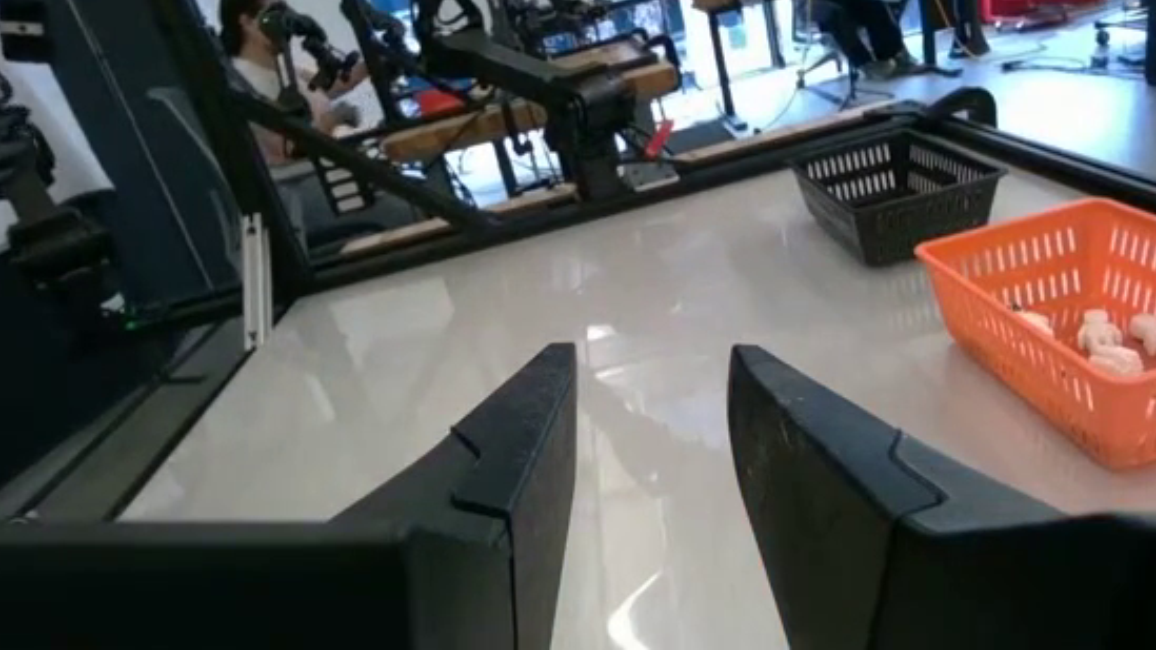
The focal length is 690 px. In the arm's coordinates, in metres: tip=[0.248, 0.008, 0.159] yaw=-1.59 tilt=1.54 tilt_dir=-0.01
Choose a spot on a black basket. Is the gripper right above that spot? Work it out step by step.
Black basket: at (935, 200)
Going straight down, the gripper lands: below the picture
Error right in the picture ≈ 0.196 m
Error up in the picture ≈ 0.367 m
Picture right, in the arm's axes = (cos(yaw), sin(yaw)) = (cos(-1.59), sin(-1.59)) = (-0.019, -1.000)
Picture up, in the arm's axes = (-sin(yaw), cos(yaw)) = (1.000, -0.019)
Move = error right × picture right + error up × picture up = 0.196 × (-0.019, -1.000) + 0.367 × (1.000, -0.019) = (0.363, -0.203) m
New position = tip + move = (0.248, 0.008) + (0.363, -0.203) = (0.611, -0.195) m
Distance to move = √(0.363² + (-0.203)²) = 0.416 m
Lined up (within 0.02 m)? 0.416 ≥ 0.02, so no
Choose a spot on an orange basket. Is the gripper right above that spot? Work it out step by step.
Orange basket: at (1085, 257)
Going straight down, the gripper lands: below the picture
Error right in the picture ≈ 0.237 m
Error up in the picture ≈ 0.269 m
Picture right, in the arm's axes = (cos(yaw), sin(yaw)) = (cos(-1.59), sin(-1.59)) = (-0.019, -1.000)
Picture up, in the arm's axes = (-sin(yaw), cos(yaw)) = (1.000, -0.019)
Move = error right × picture right + error up × picture up = 0.237 × (-0.019, -1.000) + 0.269 × (1.000, -0.019) = (0.264, -0.242) m
New position = tip + move = (0.248, 0.008) + (0.264, -0.242) = (0.512, -0.234) m
Distance to move = √(0.264² + (-0.242)²) = 0.358 m
Lined up (within 0.02 m)? 0.358 ≥ 0.02, so no
